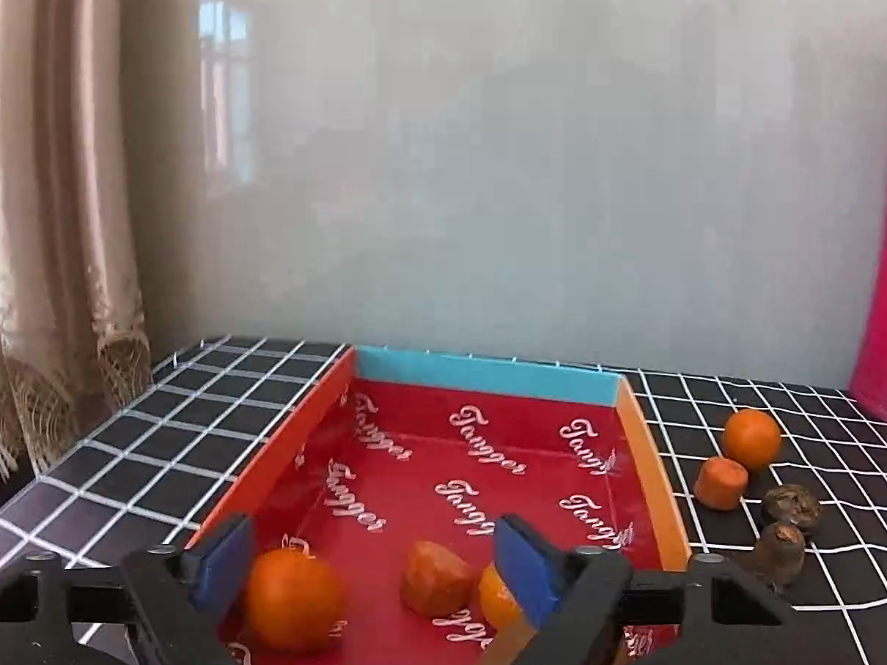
Q: After the wrist spins the camera 180 degrees about its viewing axis, where does the tangerine @ (296, 598) appear, right or left?
A: Right
Q: If this photo were rotated 90 degrees counterclockwise, would the tangerine @ (296, 598) end up above or below the orange stub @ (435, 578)?
A: Below
